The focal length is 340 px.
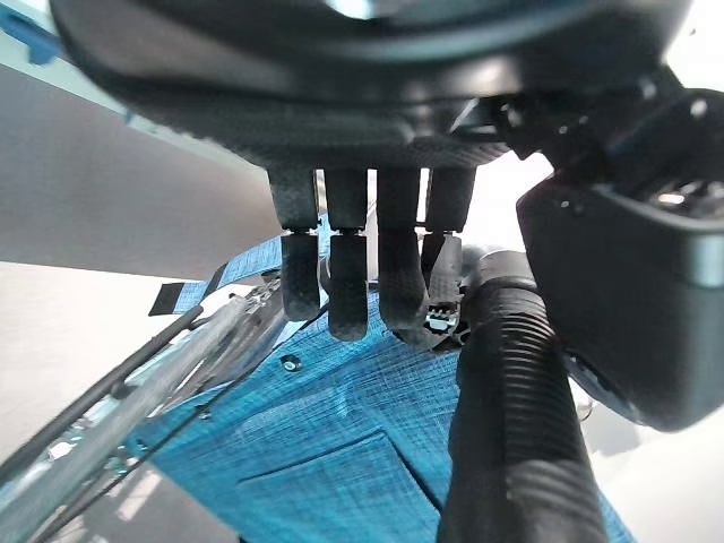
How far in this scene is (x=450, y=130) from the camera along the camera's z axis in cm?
6.5

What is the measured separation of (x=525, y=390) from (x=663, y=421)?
2.4 centimetres

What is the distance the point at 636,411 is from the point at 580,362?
13 millimetres

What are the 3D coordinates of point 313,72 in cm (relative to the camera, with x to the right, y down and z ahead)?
(-0.9, -2.8, 4.5)

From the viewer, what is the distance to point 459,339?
0.132m

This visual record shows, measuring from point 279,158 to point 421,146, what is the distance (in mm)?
30

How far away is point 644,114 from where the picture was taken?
51 mm

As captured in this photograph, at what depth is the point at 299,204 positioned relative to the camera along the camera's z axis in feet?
0.368

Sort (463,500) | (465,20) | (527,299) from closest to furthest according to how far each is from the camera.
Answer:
(465,20) < (463,500) < (527,299)

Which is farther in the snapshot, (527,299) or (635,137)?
(527,299)

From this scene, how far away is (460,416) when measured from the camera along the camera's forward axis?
7.7cm

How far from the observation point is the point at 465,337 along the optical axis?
129mm

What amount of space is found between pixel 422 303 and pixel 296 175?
0.177 feet

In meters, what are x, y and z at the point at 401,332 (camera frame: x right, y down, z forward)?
(0.008, 0.017, 0.121)

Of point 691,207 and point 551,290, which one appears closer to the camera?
point 691,207

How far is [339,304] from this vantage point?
0.114 metres

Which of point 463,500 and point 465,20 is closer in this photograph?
point 465,20

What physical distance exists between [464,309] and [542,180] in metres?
0.062

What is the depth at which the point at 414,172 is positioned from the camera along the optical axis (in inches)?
4.03

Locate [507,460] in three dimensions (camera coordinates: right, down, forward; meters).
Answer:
(0.023, 0.032, 0.062)

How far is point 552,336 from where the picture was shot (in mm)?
89

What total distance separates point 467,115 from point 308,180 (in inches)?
2.31

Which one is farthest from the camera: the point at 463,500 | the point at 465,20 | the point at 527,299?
the point at 527,299
